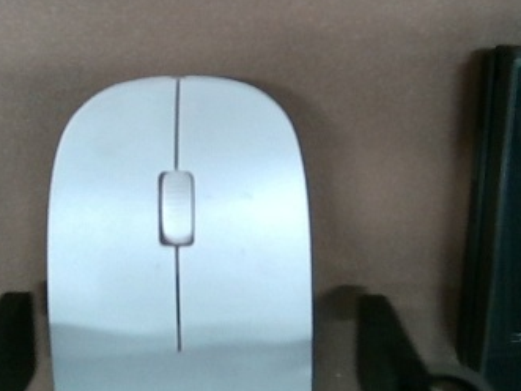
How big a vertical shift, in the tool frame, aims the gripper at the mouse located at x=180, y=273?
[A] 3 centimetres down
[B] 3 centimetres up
[B]
